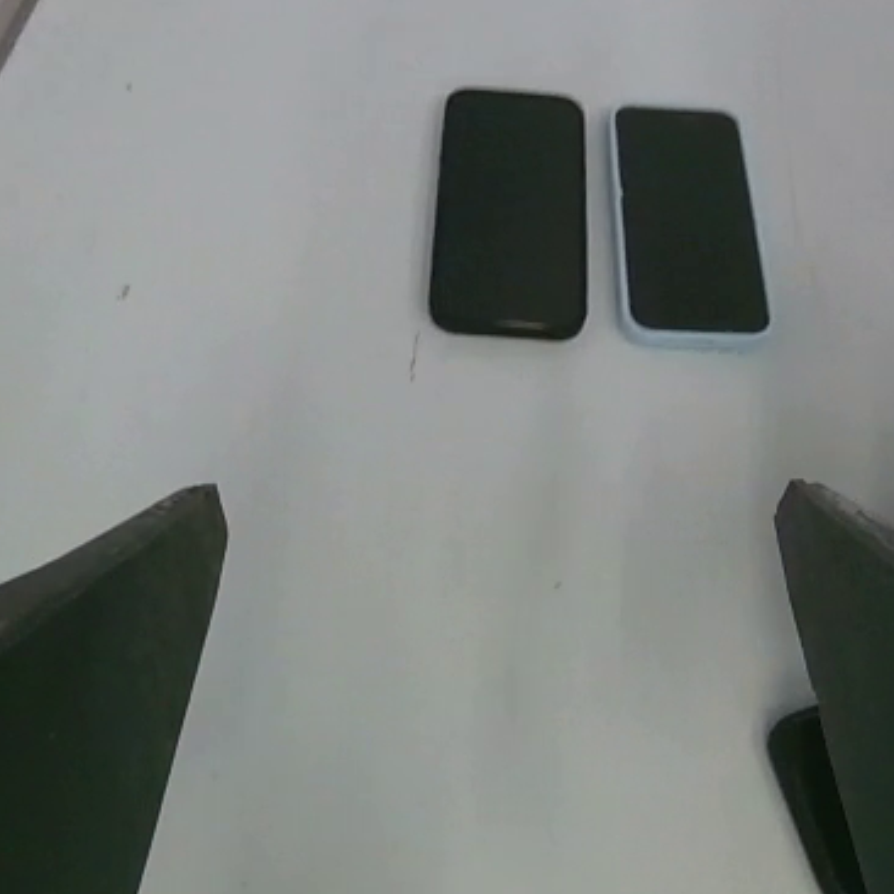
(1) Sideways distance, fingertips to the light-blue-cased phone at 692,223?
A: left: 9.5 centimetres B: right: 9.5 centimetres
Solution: B
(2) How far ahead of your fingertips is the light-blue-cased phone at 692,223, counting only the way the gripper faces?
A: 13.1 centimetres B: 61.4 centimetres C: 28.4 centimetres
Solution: C
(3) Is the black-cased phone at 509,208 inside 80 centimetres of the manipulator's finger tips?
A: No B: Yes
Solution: B
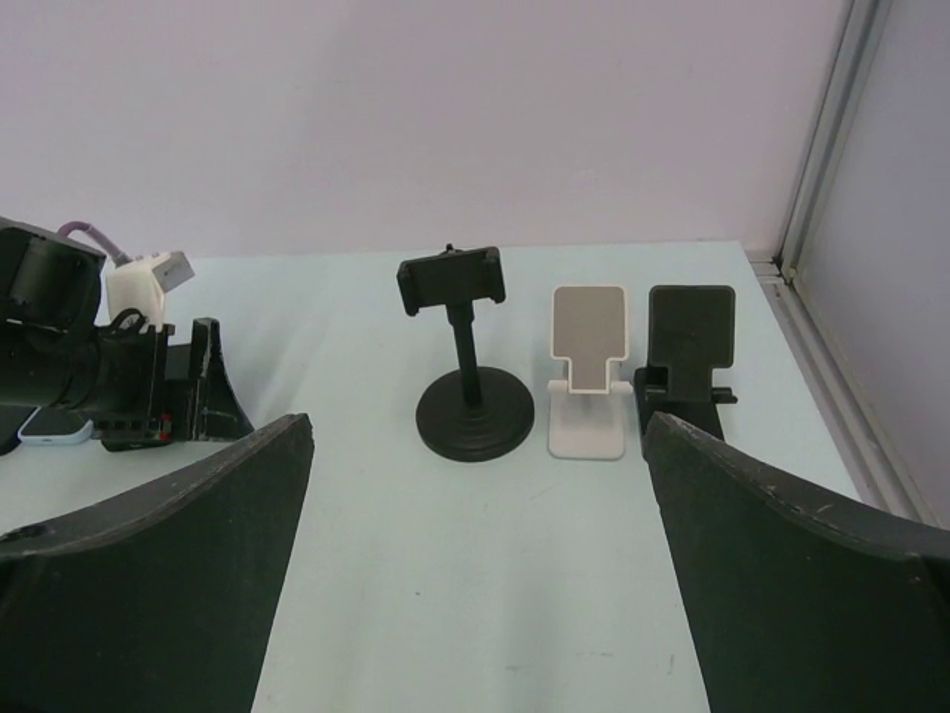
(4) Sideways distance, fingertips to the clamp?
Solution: left: 0.7 centimetres
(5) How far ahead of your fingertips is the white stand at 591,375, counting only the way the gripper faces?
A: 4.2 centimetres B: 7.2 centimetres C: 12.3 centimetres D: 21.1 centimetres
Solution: D
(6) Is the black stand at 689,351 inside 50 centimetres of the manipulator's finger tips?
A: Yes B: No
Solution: A
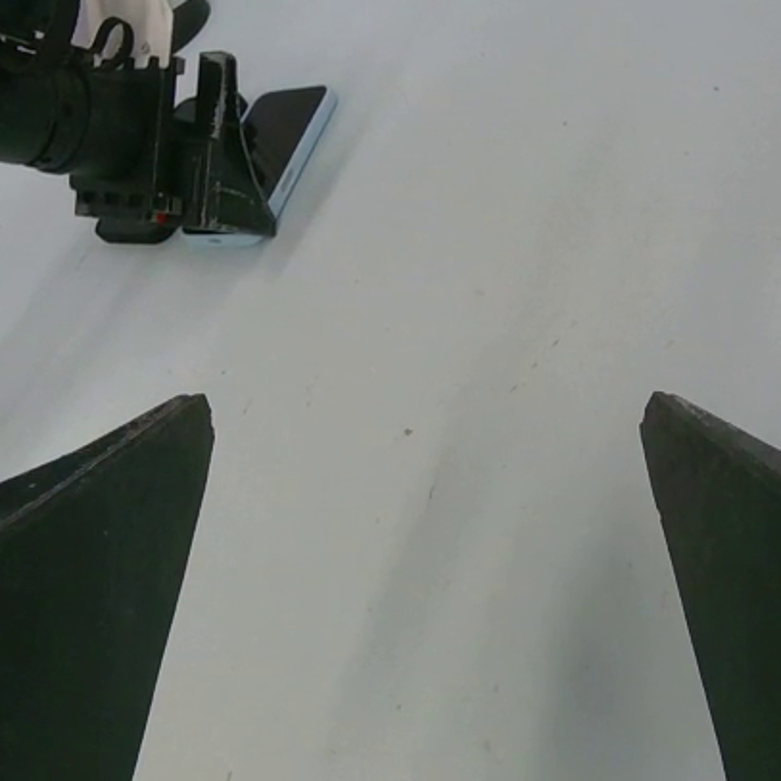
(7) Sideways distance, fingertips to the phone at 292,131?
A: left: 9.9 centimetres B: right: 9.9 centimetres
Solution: A
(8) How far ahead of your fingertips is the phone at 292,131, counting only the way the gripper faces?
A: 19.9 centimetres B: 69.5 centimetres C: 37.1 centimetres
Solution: C
